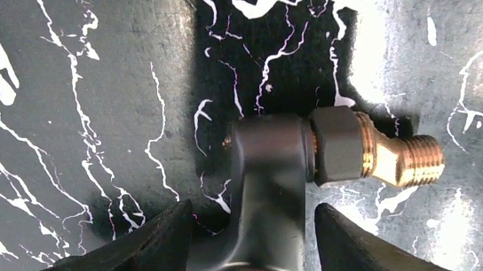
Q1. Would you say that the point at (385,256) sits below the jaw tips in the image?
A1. yes

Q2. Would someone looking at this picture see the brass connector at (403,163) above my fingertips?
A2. yes

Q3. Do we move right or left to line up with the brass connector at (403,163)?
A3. right

